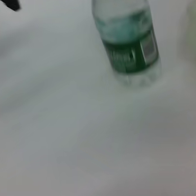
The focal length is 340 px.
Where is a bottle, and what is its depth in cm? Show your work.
Location: (127, 32)
Edge pixels: (93, 18), (149, 6)
Size in pixels = √((149 - 93)² + (18 - 6)²) = 57 px
True size ≈ 5.8 cm
Distance = focal length · true size / size in pixels = 340 · 5.8 / 57 = 34.6 cm
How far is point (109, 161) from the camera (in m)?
0.354
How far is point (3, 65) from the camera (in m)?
0.514
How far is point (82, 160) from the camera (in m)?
0.364
